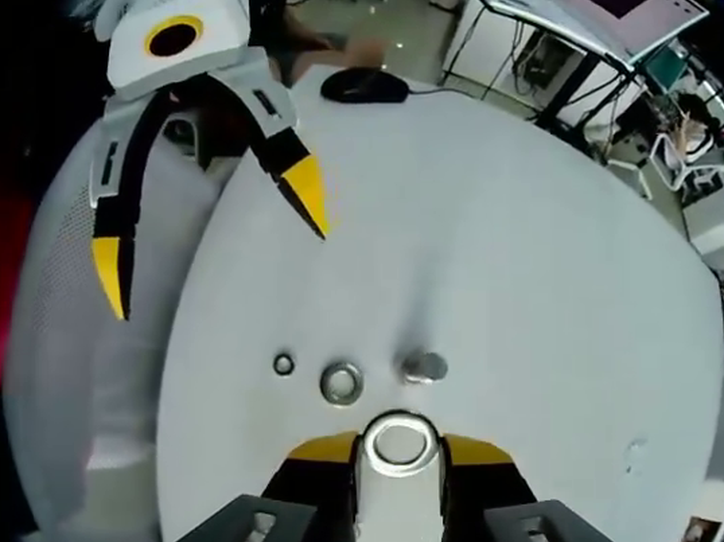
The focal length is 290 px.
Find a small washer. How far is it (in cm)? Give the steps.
Location: (343, 370)
Edges: (320, 383), (362, 383)
Size in the image = 362 - 320 = 42 px
Actual size ≈ 3.4 cm
Distance from the camera = focal length × actual size / size in the image = 290 × 3.4 / 42 = 23.5 cm
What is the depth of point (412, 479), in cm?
21.6
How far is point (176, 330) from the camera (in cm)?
20.9
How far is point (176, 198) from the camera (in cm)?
20.1
